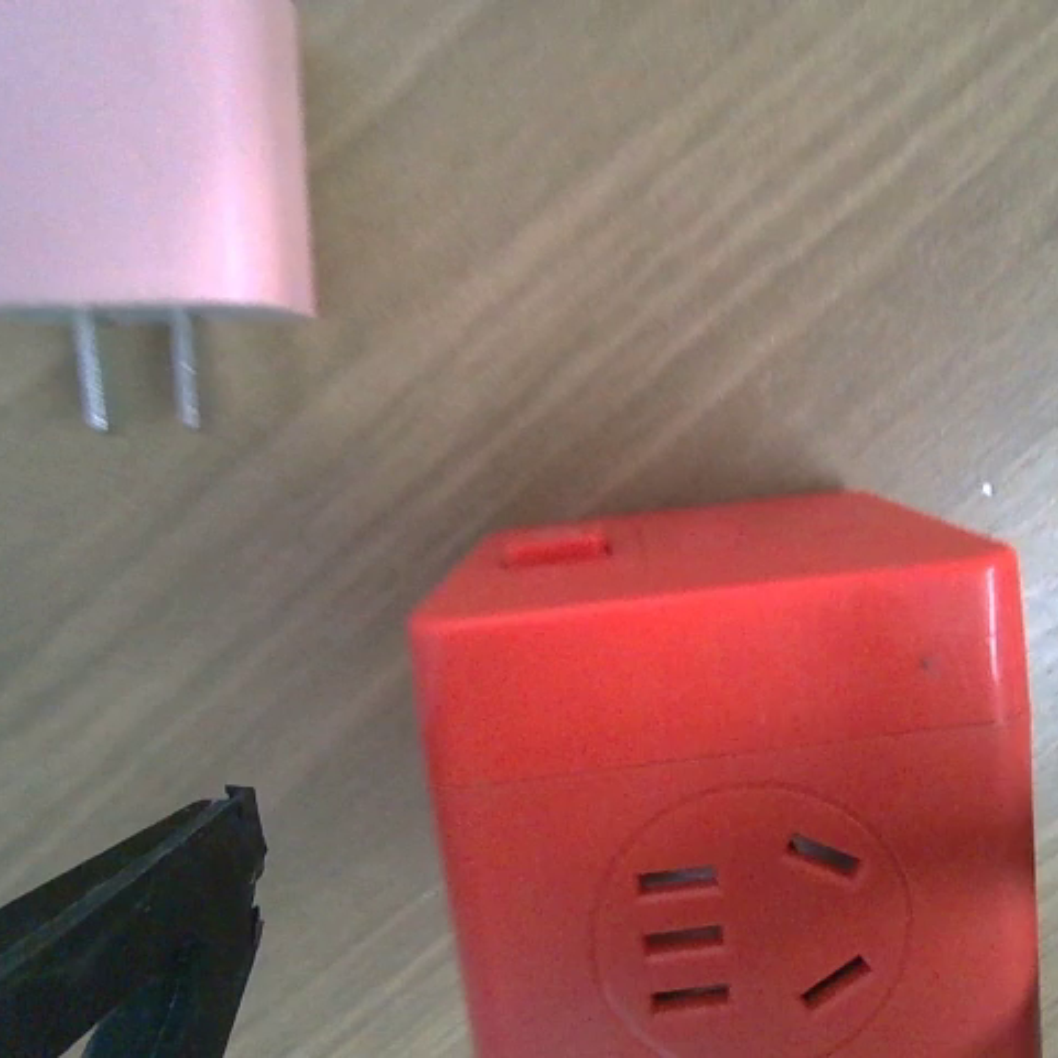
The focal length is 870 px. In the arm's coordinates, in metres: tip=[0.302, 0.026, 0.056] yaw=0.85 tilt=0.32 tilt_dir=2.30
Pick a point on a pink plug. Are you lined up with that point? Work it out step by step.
Pink plug: pixel (120, 157)
Going straight down, the gripper lands at: (662, 848)
Error right in the picture ~ -0.061 m
Error up in the picture ~ 0.078 m
Picture right, in the arm's axes = (cos(yaw), sin(yaw)) = (cos(0.85), sin(0.85)) = (0.660, 0.751)
Picture up, in the arm's axes = (-sin(yaw), cos(yaw)) = (-0.751, 0.660)
Move = error right * picture right + error up * picture up = -0.061 * (0.660, 0.751) + 0.078 * (-0.751, 0.660) = (-0.099, 0.006) m
New position = tip + move = (0.302, 0.026) + (-0.099, 0.006) = (0.203, 0.032) m
Distance to move = sqrt((-0.099)**2 + 0.006**2) = 0.099 m
Lined up (within 0.02 m)? 0.099 >= 0.02, so no
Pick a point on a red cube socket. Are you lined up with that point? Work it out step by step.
Red cube socket: pixel (726, 772)
Going straight down, the gripper lands at: (662, 848)
Error right in the picture ~ 0.005 m
Error up in the picture ~ 0.014 m
Picture right, in the arm's axes = (cos(yaw), sin(yaw)) = (cos(0.85), sin(0.85)) = (0.660, 0.751)
Picture up, in the arm's axes = (-sin(yaw), cos(yaw)) = (-0.751, 0.660)
Move = error right * picture right + error up * picture up = 0.005 * (0.660, 0.751) + 0.014 * (-0.751, 0.660) = (-0.007, 0.013) m
New position = tip + move = (0.302, 0.026) + (-0.007, 0.013) = (0.295, 0.039) m
Distance to move = sqrt((-0.007)**2 + 0.013**2) = 0.015 m
Lined up (within 0.02 m)? 0.015 < 0.02, so yes
